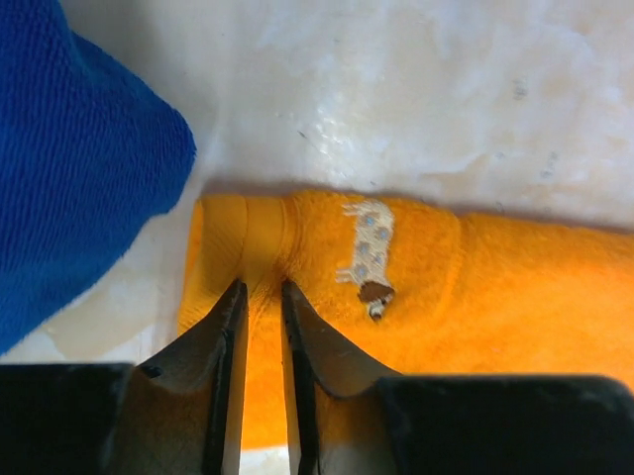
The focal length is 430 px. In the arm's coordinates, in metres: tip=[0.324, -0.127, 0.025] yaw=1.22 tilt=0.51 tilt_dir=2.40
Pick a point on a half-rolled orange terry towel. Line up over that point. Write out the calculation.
Half-rolled orange terry towel: at (523, 297)
Where the gripper would land: (262, 288)
Error right in the picture ≈ 0.112 m
Error up in the picture ≈ -0.016 m
Picture right, in the arm's axes = (cos(yaw), sin(yaw)) = (cos(1.22), sin(1.22)) = (0.344, 0.939)
Picture up, in the arm's axes = (-sin(yaw), cos(yaw)) = (-0.939, 0.344)
Move = error right × picture right + error up × picture up = 0.112 × (0.344, 0.939) + (-0.016) × (-0.939, 0.344) = (0.054, 0.100) m
New position = tip + move = (0.324, -0.127) + (0.054, 0.100) = (0.378, -0.027) m
Distance to move = √(0.054² + 0.100²) = 0.114 m
Lined up already (within 0.02 m)? 0.114 ≥ 0.02, so no
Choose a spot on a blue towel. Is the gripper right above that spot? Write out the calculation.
Blue towel: at (16, 152)
Where the gripper would land: (262, 288)
Error right in the picture ≈ -0.057 m
Error up in the picture ≈ 0.058 m
Picture right, in the arm's axes = (cos(yaw), sin(yaw)) = (cos(1.22), sin(1.22)) = (0.344, 0.939)
Picture up, in the arm's axes = (-sin(yaw), cos(yaw)) = (-0.939, 0.344)
Move = error right × picture right + error up × picture up = -0.057 × (0.344, 0.939) + 0.058 × (-0.939, 0.344) = (-0.074, -0.034) m
New position = tip + move = (0.324, -0.127) + (-0.074, -0.034) = (0.250, -0.161) m
Distance to move = √((-0.074)² + (-0.034)²) = 0.081 m
Lined up (within 0.02 m)? 0.081 ≥ 0.02, so no
